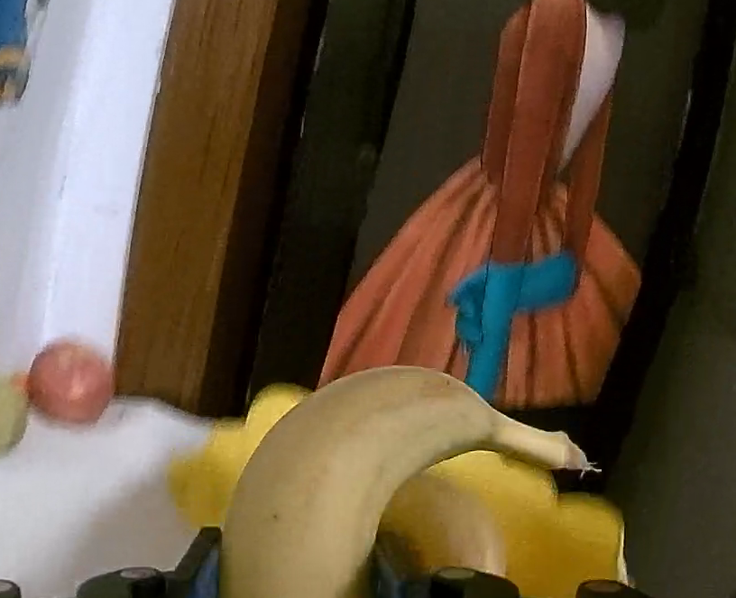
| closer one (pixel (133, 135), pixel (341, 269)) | Pixel (133, 135) |
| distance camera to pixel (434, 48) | 0.758 m |
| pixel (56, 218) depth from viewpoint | 0.494 m |
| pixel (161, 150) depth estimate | 0.489 m |
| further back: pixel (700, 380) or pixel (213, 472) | Pixel (700, 380) |
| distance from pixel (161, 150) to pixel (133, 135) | 0.028 m |
